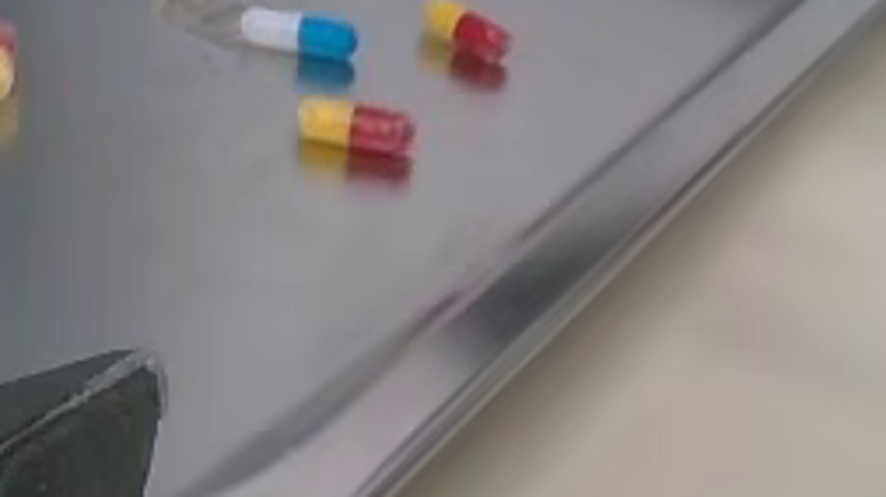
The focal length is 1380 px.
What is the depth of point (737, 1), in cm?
31.4
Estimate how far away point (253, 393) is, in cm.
18.3
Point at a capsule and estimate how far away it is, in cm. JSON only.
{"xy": [337, 124], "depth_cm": 23.8}
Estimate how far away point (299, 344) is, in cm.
19.4
